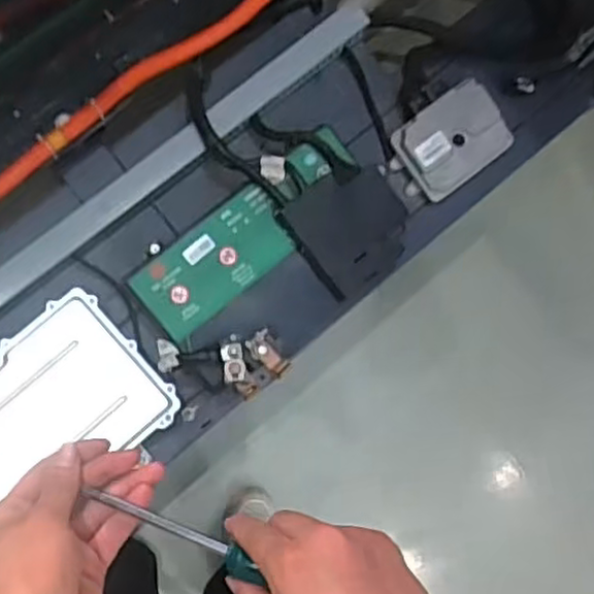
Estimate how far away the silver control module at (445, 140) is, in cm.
105.6
